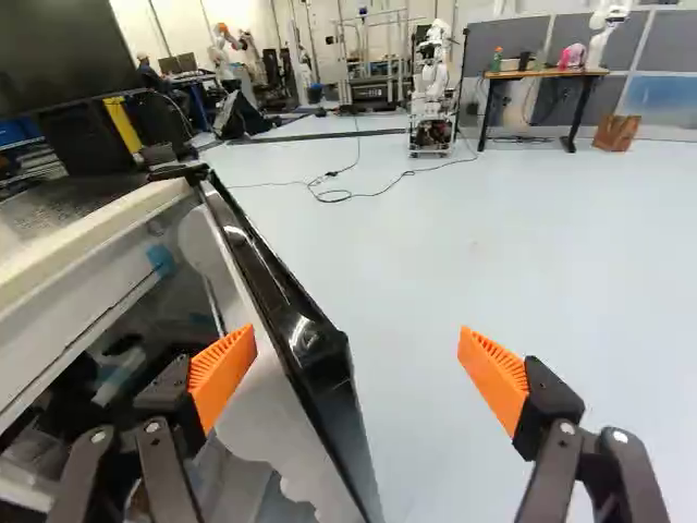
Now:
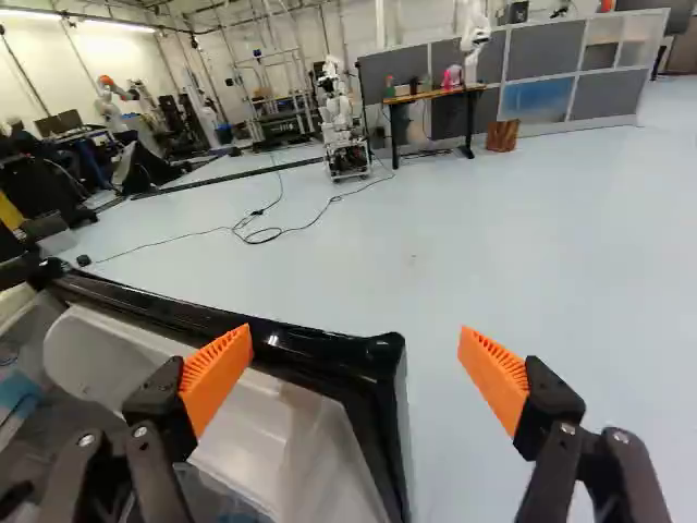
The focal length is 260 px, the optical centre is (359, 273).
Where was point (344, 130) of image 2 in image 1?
[435, 101]
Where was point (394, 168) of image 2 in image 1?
[479, 150]
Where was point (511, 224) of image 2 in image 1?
[597, 232]
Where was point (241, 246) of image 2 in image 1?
[312, 202]
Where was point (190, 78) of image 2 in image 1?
[293, 33]
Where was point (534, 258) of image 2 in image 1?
[612, 273]
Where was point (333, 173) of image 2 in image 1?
[412, 147]
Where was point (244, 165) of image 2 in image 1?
[328, 126]
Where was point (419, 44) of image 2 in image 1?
[541, 15]
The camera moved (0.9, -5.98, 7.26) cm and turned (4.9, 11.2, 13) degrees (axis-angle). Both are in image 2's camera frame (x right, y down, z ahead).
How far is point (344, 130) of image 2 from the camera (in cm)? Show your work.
Match in image 1: (435, 101)
Lens distortion: small
Corrected for the turn = (435, 101) rotated by (-4.9, -11.2, -13) degrees = (345, 128)
Disparity in y = 128 − 130 = -2 px, too small to triangulate
Depth by eye ≈ 276.6 cm
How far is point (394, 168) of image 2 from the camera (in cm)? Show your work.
Match in image 1: (479, 150)
Lens distortion: small
Corrected for the turn = (479, 150) rotated by (-4.9, -11.2, -13) degrees = (394, 166)
Disparity in y = 166 − 168 = -2 px, too small to triangulate
Depth by eye ≈ 321.0 cm
